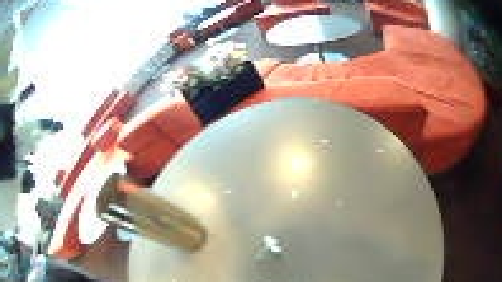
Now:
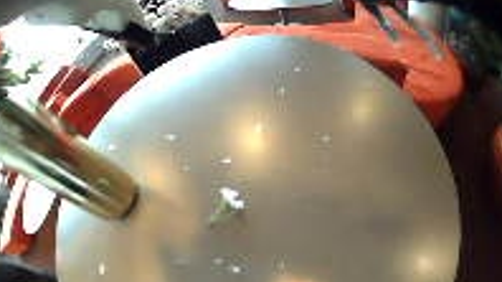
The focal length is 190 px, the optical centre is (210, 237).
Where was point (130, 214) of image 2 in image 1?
[198, 249]
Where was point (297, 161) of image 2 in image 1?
[318, 220]
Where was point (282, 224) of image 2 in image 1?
[305, 264]
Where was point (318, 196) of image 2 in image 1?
[330, 246]
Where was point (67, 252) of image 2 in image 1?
[139, 270]
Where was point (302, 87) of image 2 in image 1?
[327, 157]
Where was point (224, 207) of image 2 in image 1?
[267, 250]
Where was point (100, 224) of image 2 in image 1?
[171, 252]
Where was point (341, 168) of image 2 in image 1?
[348, 226]
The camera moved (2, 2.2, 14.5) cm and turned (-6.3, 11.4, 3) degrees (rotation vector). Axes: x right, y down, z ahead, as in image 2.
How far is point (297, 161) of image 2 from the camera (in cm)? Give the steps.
Match in image 1: (318, 220)
Lens distortion: too large to triangulate
Depth by eye ≈ 24.9 cm
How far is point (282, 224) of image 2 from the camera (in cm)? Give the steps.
Match in image 1: (305, 264)
Lens distortion: too large to triangulate
Depth by eye ≈ 24.4 cm
